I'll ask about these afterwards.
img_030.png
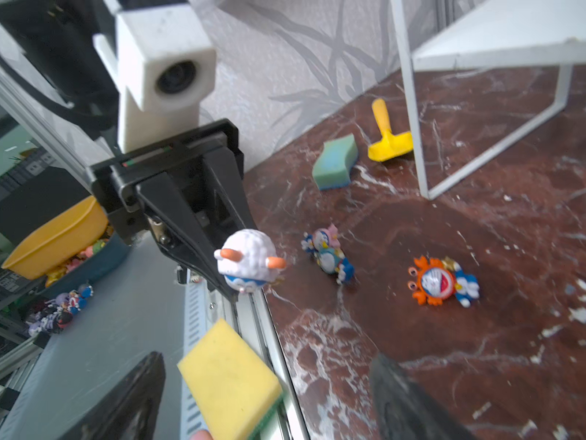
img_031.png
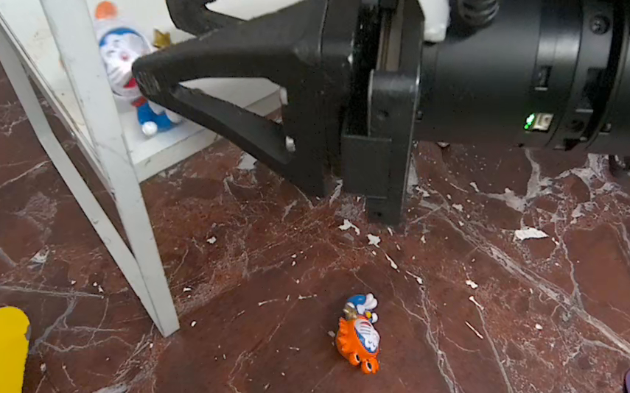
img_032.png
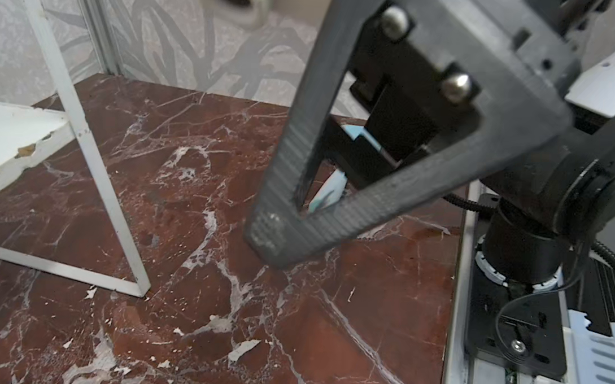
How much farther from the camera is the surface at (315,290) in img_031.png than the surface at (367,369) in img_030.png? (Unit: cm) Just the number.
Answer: 13.7
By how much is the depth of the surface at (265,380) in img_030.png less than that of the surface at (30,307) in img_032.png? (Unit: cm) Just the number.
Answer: 10.0
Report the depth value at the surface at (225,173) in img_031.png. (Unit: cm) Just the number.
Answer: 41.9
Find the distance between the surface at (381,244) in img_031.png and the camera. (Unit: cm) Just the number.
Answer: 39.5
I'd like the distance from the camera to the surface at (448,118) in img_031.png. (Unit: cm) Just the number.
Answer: 16.3
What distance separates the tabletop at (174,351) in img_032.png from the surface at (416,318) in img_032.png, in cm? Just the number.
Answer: 20.4
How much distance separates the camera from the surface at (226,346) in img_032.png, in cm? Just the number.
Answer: 30.2
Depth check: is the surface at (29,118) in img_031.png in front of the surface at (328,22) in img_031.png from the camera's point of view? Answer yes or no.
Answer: no
